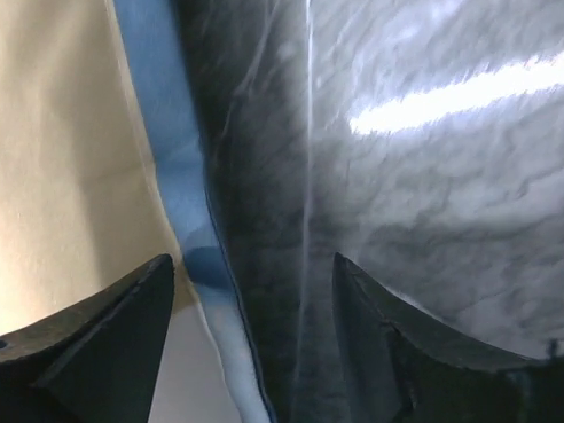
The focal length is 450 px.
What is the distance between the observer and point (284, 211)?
0.583 ft

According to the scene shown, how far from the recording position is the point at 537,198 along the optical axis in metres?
0.109

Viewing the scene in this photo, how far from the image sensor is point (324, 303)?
172mm

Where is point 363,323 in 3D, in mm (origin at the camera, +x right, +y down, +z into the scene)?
(18, 24, 99)

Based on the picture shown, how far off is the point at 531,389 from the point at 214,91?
17.4 centimetres

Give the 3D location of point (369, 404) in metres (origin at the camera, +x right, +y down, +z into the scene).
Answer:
(0.018, 0.040, 0.094)

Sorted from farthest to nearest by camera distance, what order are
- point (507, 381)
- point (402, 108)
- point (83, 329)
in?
point (402, 108) → point (83, 329) → point (507, 381)

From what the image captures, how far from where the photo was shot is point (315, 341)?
0.181 m

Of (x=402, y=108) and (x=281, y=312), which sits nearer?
(x=402, y=108)

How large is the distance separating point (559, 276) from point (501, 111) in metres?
0.042

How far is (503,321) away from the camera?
122mm

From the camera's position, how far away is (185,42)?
20.1 centimetres

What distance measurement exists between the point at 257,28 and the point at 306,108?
38 mm

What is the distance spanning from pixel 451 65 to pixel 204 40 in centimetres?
11.2

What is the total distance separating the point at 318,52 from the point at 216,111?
0.063 metres

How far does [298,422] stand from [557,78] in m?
0.170

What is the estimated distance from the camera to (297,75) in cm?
15.7

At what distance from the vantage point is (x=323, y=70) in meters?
0.148

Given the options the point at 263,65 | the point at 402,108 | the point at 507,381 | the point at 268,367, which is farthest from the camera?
the point at 268,367

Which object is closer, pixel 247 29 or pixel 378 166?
pixel 378 166

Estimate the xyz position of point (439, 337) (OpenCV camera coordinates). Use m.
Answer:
(0.029, 0.023, 0.083)

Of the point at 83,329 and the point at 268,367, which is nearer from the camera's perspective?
the point at 83,329

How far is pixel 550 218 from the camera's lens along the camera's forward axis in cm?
10.8
